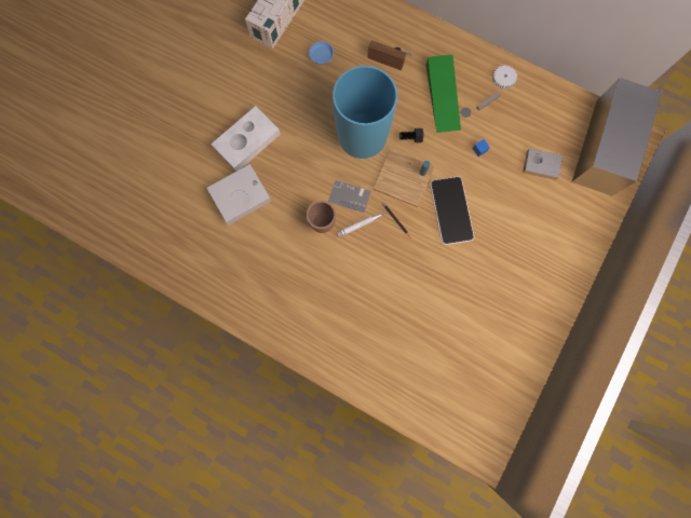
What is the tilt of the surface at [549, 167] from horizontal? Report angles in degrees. 0
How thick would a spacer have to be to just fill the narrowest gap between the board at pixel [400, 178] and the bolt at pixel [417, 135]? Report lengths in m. 0.03
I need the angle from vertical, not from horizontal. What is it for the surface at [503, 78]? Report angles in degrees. 89
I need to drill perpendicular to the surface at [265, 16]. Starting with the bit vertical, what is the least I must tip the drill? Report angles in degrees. 0
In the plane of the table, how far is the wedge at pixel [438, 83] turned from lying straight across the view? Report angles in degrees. 83
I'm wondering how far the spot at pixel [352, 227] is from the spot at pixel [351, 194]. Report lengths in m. 0.08
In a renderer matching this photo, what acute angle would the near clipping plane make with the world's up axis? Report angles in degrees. 79
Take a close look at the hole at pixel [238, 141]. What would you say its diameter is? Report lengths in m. 0.04
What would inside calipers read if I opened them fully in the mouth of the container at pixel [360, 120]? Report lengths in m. 0.12
